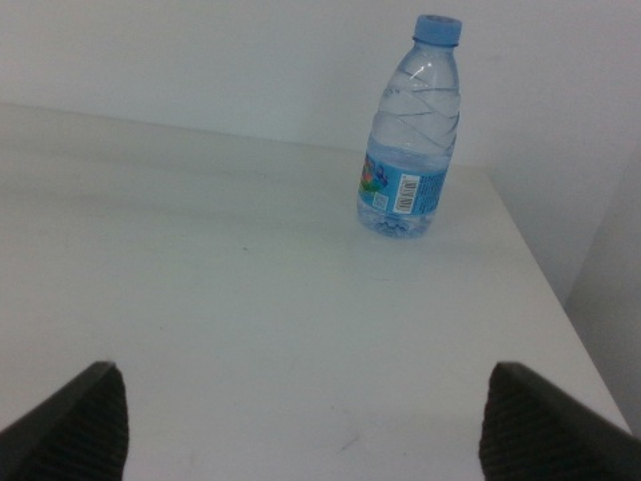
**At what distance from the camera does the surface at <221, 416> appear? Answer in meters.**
0.307 m

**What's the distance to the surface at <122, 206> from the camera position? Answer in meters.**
0.468 m

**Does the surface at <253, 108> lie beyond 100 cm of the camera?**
no

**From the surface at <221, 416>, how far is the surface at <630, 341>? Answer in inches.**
18.6 in

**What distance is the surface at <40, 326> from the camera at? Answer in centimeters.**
34.0 cm

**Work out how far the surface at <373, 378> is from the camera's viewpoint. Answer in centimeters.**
35.1 cm

